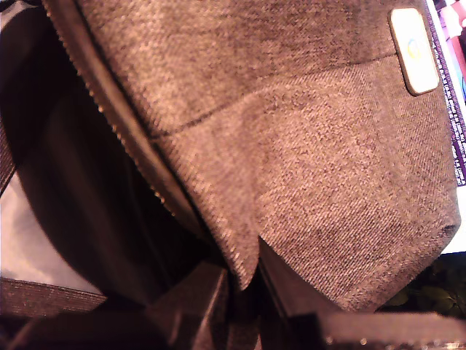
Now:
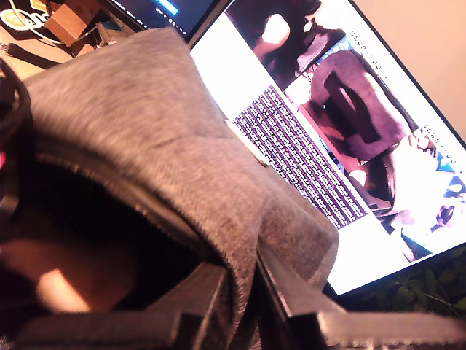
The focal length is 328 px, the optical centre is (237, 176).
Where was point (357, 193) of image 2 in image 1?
out of view
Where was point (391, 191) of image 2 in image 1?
out of view
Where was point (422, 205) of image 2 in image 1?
out of view
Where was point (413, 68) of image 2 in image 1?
out of view
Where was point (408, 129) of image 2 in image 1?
out of view
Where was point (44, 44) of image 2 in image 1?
out of view
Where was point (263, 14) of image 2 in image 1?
out of view
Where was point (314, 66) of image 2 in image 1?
out of view
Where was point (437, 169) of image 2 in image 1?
out of view
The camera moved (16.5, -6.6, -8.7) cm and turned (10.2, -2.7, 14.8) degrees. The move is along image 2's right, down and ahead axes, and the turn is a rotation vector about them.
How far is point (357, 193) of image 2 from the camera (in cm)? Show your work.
Same point in image 1: out of view, so can't triangulate
Depth by eye ~ 55.5 cm
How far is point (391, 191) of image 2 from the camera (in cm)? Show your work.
Same point in image 1: out of view, so can't triangulate
Depth by eye ~ 53.1 cm
